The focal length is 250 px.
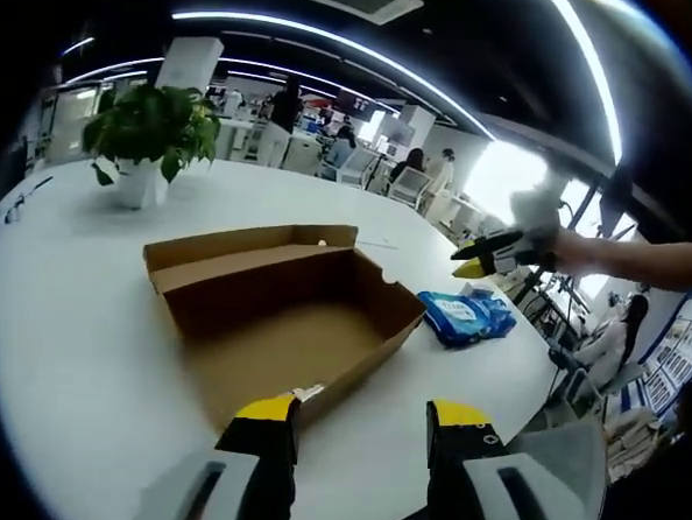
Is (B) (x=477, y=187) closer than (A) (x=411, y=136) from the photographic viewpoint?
No

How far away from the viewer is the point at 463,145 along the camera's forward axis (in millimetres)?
4512

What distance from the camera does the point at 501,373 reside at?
385 mm

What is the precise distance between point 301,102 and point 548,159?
13.702 ft

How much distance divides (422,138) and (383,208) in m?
5.158

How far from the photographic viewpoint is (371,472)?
180 mm

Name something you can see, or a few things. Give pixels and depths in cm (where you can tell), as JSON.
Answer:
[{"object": "white table", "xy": [73, 334]}, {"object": "blue soft pack", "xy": [466, 315], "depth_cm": 43.9}, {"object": "open shoe box", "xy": [286, 316], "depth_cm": 33.0}, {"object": "potted plant", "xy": [149, 135]}]

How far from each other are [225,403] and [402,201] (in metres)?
3.149

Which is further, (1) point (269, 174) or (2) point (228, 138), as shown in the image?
(2) point (228, 138)

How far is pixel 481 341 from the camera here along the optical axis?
46.0 centimetres

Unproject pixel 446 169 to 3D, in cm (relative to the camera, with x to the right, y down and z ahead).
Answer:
(140.5, -132.6, 314.0)

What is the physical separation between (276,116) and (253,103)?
3224 mm

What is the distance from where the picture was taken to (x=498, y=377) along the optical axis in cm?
37.1

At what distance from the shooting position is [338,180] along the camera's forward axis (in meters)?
2.668

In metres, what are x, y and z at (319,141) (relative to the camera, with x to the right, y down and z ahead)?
(-0.366, -1.579, 2.994)

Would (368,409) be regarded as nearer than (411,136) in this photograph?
Yes

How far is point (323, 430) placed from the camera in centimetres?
21.1

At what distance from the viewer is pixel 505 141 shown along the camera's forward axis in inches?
147.62
